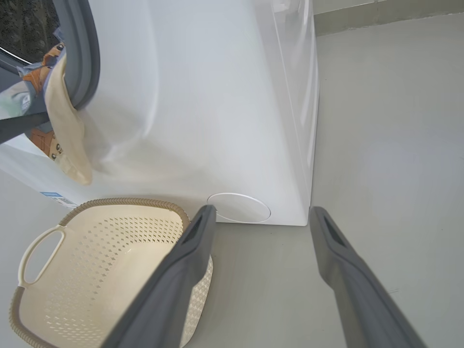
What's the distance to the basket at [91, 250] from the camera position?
Approximately 497 mm
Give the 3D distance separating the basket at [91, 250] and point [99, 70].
Approximately 385 mm
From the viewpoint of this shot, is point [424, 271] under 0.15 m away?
Nope
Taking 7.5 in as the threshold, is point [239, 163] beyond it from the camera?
Yep
